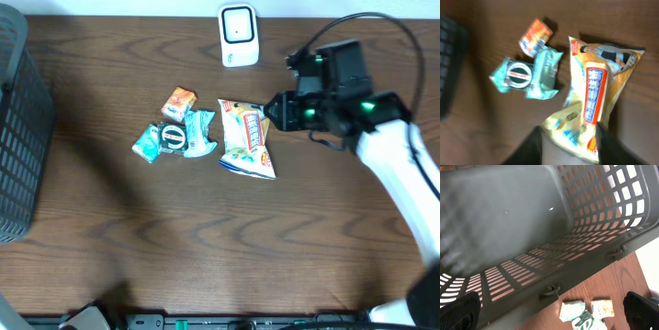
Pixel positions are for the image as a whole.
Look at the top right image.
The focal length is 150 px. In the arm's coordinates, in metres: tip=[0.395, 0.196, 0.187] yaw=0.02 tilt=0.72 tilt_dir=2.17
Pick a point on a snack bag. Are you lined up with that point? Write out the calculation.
Snack bag: pixel (595, 91)
Spot straight below the gripper: (606, 118)
Error right in the image ≈ -0.010 m
Error up in the image ≈ 0.039 m
Image right, in the arm's axes = (cos(yaw), sin(yaw)) = (cos(0.02), sin(0.02)) = (1.000, 0.020)
Image up, in the arm's axes = (-sin(yaw), cos(yaw)) = (-0.020, 1.000)
Move = error right · image right + error up · image up = -0.010 · (1.000, 0.020) + 0.039 · (-0.020, 1.000) = (-0.011, 0.039) m
New position = tip + move = (0.395, 0.196) + (-0.011, 0.039) = (0.384, 0.235) m
Distance to move = √((-0.011)² + 0.039²) = 0.041 m
Lined up (within 0.02 m)? 0.041 ≥ 0.02, so no
